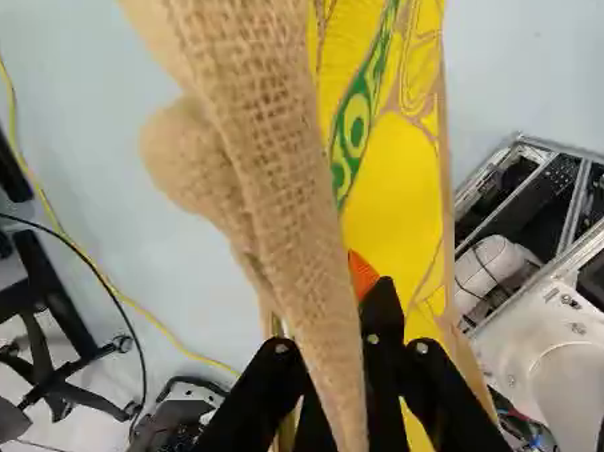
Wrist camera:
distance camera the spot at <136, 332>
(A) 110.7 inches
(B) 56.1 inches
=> (B) 56.1 inches
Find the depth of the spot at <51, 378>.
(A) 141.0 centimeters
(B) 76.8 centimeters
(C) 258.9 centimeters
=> (A) 141.0 centimeters
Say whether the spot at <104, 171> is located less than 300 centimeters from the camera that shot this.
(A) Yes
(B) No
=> (A) Yes
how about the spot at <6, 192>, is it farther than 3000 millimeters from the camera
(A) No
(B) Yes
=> (A) No
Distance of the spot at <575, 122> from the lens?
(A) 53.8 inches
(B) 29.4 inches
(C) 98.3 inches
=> (B) 29.4 inches
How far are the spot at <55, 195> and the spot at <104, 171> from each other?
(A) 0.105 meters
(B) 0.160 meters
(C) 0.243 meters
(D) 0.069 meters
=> (C) 0.243 meters
